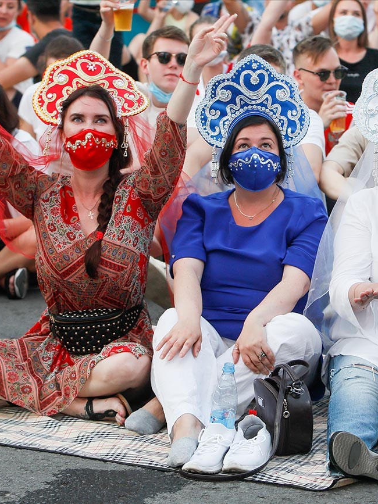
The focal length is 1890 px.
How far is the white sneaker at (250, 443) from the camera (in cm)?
725.4
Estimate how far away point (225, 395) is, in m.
7.668
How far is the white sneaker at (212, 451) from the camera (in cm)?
721.9
